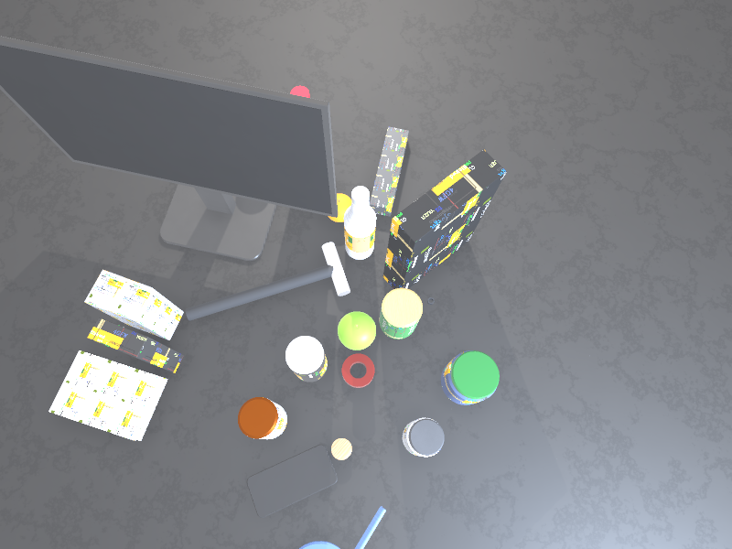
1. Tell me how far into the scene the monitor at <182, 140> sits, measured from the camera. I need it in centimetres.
78.2 cm
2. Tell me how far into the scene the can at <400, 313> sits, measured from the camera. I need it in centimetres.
88.6 cm
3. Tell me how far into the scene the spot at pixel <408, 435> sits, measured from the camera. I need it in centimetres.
83.3 cm
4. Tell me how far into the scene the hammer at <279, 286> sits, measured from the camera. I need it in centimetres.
98.7 cm
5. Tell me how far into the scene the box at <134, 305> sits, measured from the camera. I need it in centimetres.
82.4 cm
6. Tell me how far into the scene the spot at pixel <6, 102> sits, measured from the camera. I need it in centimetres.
114.4 cm
